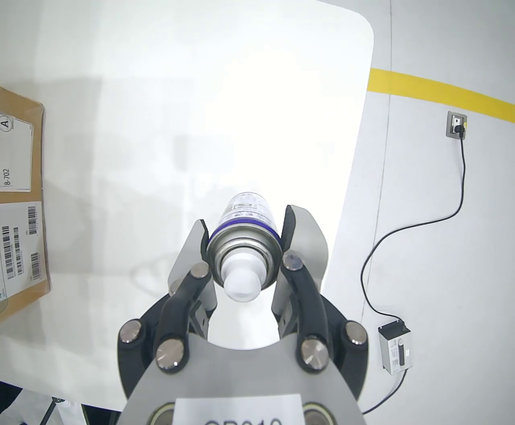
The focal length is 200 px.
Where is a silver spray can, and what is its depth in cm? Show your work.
Pixel: (244, 247)
Edges: (208, 258), (279, 236)
Span in pixels = √((279 − 208)² + (258 − 236)²) = 74 px
Actual span ≈ 3.8 cm
Distance = focal length × actual span ÷ span in pixels = 200 × 3.8 ÷ 74 = 10.3 cm
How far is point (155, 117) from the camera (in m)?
0.214
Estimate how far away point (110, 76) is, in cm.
20.4
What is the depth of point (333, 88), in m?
0.219
